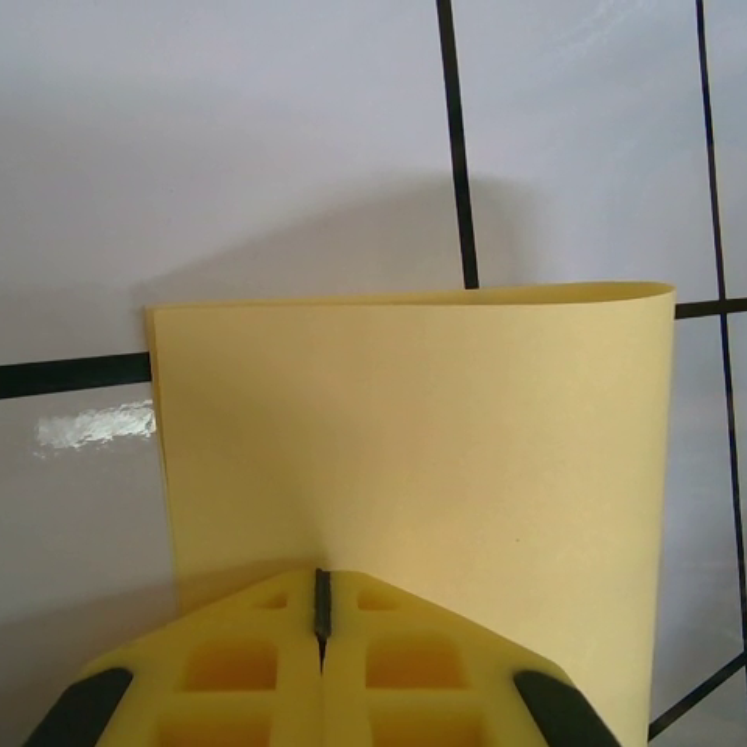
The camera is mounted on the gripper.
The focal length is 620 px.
Is the gripper's aim off the yellow paper sheet @ (x=459, y=447) by no more than 4 centimetres?
=> yes
How far does the camera sit from the yellow paper sheet @ (x=459, y=447), in cm? Tell me briefly.
=> The z-distance from the camera to the yellow paper sheet @ (x=459, y=447) is 10.1 centimetres.
